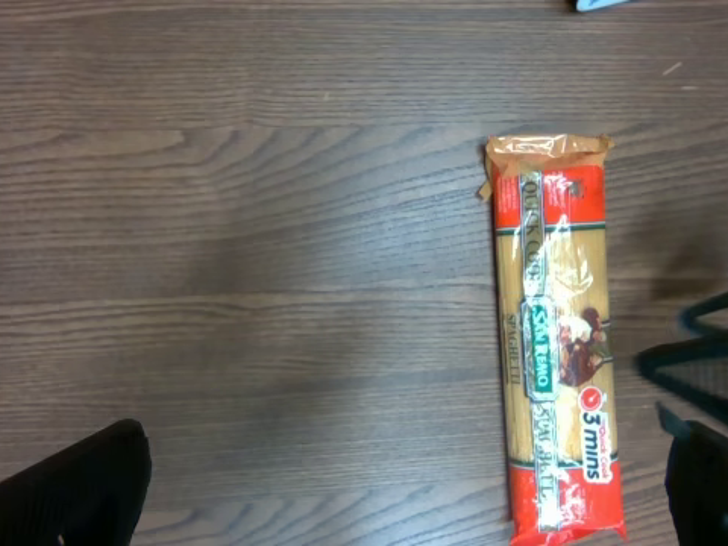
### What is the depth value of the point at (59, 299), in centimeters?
Approximately 37.7 centimeters.

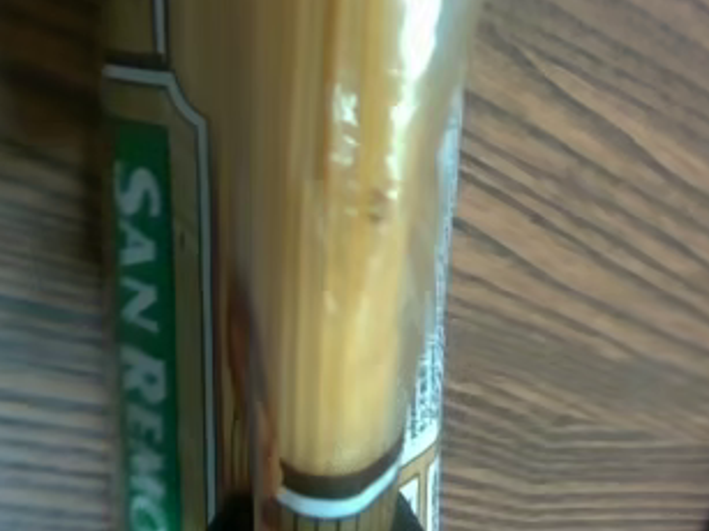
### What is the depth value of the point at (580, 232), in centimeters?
Approximately 18.0 centimeters.

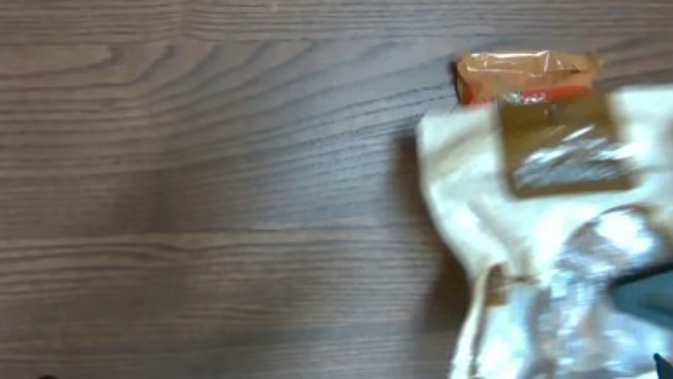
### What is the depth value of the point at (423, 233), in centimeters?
Approximately 39.0 centimeters.

